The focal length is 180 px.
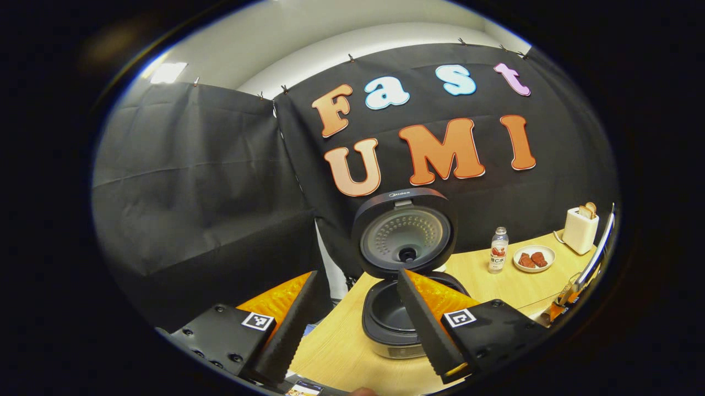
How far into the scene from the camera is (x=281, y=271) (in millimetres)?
805

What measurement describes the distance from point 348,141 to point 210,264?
96.7cm

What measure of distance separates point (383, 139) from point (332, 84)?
555 mm

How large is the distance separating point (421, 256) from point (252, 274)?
725mm

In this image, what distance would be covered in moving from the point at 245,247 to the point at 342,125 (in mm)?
874

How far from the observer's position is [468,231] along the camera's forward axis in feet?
2.281

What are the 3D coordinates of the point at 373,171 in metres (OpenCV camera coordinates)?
(0.110, -0.168, 0.894)

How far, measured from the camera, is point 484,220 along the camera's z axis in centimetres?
64.2

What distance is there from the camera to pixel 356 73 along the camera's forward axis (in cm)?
79.2

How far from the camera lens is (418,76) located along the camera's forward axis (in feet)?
2.134

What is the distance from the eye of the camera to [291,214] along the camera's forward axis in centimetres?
98.1

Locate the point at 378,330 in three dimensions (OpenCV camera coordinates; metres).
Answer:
(0.050, 0.282, 0.244)

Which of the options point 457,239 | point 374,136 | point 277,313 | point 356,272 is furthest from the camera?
point 356,272

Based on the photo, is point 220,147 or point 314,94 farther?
point 314,94

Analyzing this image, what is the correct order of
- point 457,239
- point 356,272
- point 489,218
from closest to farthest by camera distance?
point 489,218 → point 457,239 → point 356,272

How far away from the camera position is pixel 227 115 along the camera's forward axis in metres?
0.697

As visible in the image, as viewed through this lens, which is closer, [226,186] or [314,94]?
[226,186]

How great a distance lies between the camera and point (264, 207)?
2.713 feet

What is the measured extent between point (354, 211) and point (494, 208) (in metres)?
0.776

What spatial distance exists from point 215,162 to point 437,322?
0.924m

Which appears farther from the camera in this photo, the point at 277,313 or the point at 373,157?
the point at 373,157

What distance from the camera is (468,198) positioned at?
674 mm

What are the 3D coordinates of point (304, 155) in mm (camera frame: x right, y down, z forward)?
(-303, -319, 1062)
